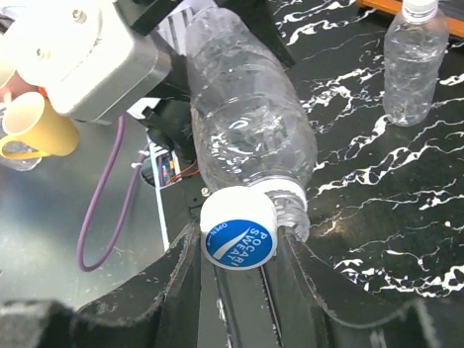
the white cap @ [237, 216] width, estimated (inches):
1.0
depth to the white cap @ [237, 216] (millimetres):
132
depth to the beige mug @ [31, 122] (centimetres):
63.5
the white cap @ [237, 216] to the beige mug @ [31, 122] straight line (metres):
0.623
